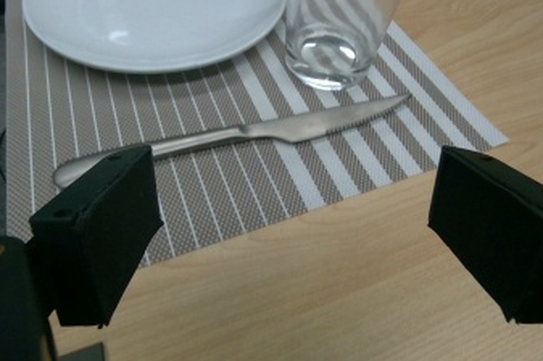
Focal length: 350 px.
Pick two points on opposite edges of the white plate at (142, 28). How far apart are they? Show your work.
Actual size ~ 16.8 cm
Edge pixels: (31, 28), (271, 28)
Apparent size = 271 - 31 = 240 px
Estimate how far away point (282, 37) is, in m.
0.282
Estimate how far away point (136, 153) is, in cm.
9.3
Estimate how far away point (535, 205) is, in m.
0.070
